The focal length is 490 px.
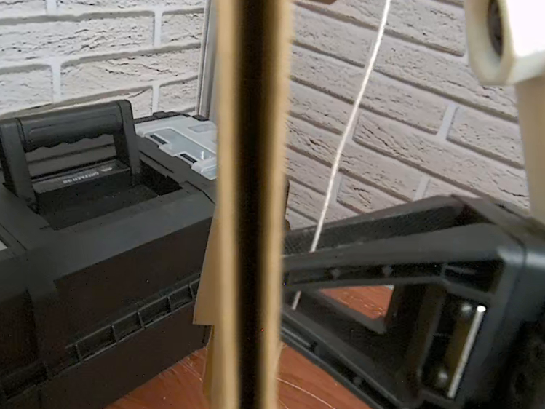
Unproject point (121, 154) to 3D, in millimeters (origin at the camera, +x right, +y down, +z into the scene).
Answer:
(-141, -40, 453)

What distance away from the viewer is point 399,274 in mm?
163

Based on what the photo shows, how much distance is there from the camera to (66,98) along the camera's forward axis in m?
0.606

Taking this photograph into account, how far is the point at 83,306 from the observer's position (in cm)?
34.7

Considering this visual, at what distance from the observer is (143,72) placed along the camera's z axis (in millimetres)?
695

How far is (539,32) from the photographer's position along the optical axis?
147 mm

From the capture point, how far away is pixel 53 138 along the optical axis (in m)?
0.394

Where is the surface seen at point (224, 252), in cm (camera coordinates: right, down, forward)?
(-0.7, 0.6, 6.5)

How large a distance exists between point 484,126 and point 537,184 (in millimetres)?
493

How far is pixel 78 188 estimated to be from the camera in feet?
1.352

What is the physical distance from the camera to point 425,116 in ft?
2.170

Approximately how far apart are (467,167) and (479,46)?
52.2 cm

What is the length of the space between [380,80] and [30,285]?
1.695 ft

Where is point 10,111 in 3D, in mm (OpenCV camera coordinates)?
(-296, -95, 550)

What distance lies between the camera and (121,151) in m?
0.451

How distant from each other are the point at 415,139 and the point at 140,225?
16.65 inches

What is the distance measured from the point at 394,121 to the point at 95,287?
47.1 cm
